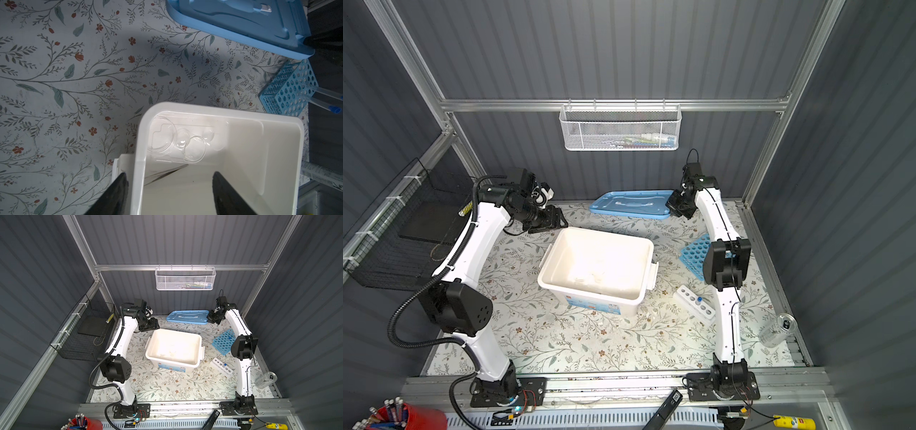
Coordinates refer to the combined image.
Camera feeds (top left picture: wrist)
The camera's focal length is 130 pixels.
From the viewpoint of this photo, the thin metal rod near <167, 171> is 34.2 cm away.
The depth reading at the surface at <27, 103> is 23.8 cm.
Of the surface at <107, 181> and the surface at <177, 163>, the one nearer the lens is the surface at <107, 181>.
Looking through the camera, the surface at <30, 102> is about 24.0 cm away.
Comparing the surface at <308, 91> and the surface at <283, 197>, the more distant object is the surface at <308, 91>.
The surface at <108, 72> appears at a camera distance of 28.4 cm.
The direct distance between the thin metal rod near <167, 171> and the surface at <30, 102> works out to 32.7 cm.
